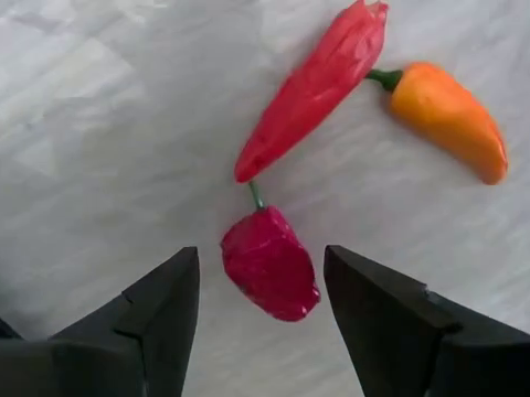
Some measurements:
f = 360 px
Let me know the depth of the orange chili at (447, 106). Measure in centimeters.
9.3
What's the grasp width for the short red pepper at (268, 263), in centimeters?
2.2
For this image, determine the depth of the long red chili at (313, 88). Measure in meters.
0.089
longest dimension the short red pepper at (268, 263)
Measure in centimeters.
3.4
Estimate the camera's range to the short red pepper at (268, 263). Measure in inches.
4.0
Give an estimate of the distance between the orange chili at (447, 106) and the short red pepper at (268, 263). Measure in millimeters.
63
